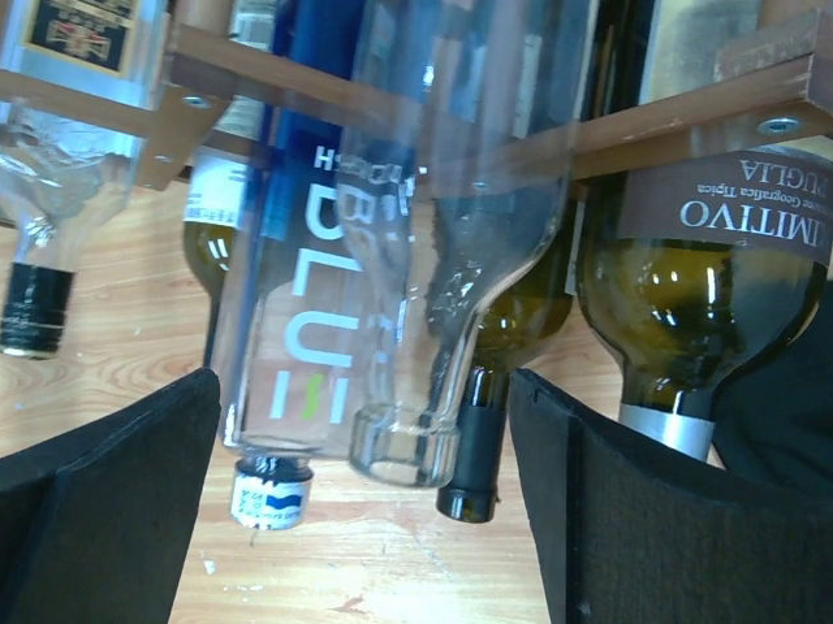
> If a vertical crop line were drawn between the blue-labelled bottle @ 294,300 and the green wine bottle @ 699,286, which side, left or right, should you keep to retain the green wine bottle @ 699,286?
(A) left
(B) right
B
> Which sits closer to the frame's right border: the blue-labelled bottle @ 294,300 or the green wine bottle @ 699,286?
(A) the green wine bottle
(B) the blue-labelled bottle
A
